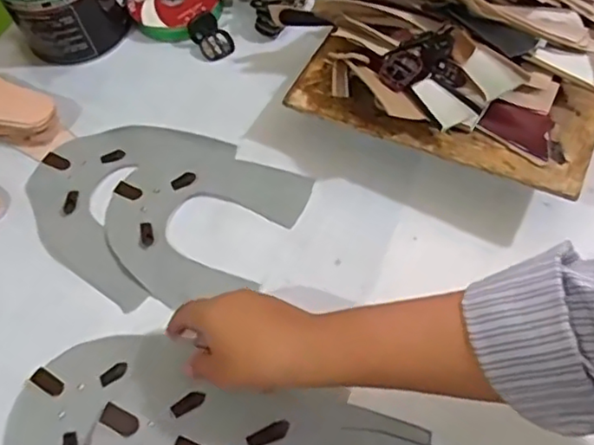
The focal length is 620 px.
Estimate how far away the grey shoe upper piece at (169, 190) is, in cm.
53.1
